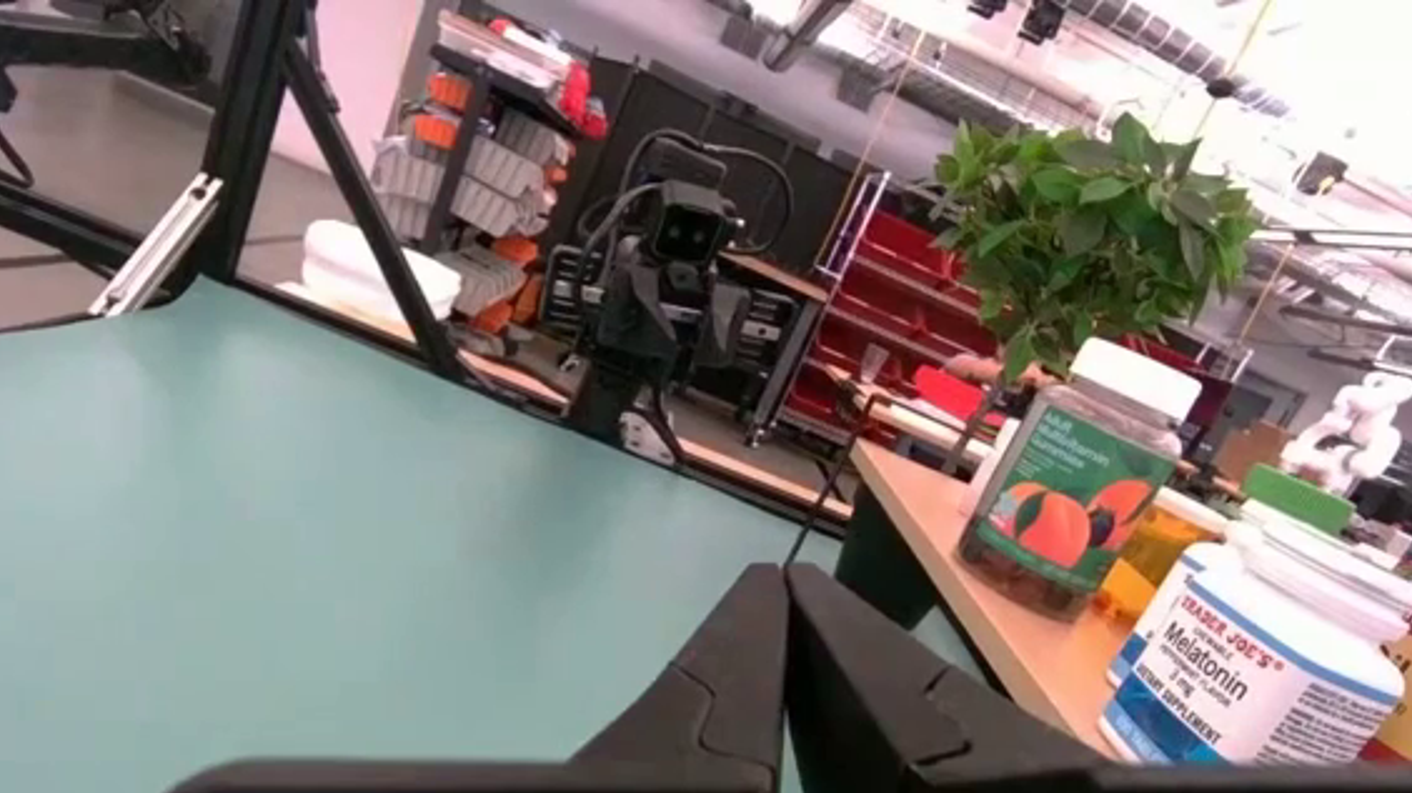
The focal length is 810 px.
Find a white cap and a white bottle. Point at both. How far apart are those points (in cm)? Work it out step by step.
White cap: at (1115, 366), depth ≈ 32.4 cm
White bottle: at (1260, 684), depth ≈ 20.3 cm
Gap in the image plane ≈ 9.7 cm
Depth gap = 32.4 − 20.3 = 12.1 cm
Total distance = √(gap in the image plane² + depth gap²) = √(9.7² + 12.1²) = 15.5 cm
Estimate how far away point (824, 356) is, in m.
3.74
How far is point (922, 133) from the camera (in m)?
4.07
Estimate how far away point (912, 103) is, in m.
4.06
